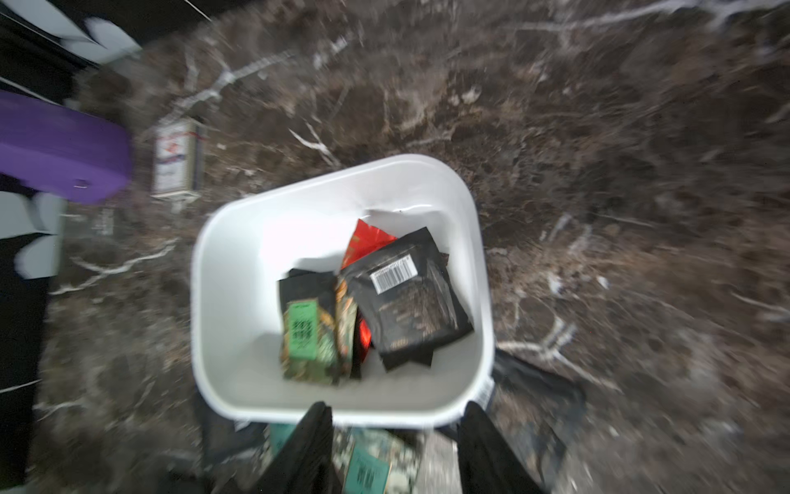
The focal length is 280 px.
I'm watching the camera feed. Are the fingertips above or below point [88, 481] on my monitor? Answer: In the camera image, the fingertips are above point [88, 481].
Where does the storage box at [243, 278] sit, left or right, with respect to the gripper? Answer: My answer: left.
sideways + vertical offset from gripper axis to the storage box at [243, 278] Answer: Move the gripper 14.9cm to the left and 5.7cm down.
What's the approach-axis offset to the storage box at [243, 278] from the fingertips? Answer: Still 17.3cm.
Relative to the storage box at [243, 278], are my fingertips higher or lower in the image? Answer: In the image, the fingertips appear lower than the storage box at [243, 278].
